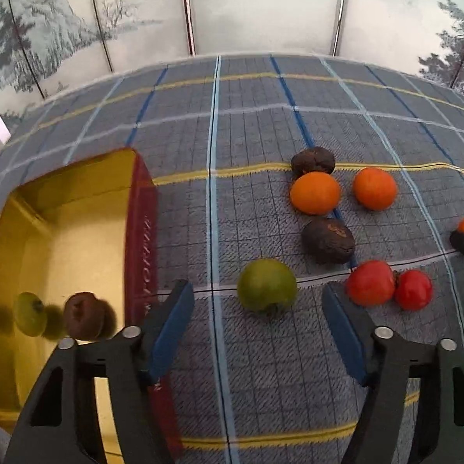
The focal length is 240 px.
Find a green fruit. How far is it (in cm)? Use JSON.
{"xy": [266, 284], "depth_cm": 13.0}
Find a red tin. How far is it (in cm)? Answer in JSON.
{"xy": [141, 231], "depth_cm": 14.7}
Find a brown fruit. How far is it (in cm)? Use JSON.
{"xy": [84, 314], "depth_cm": 12.4}
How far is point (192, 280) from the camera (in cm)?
16.3
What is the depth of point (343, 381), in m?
0.122
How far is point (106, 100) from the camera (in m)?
0.320
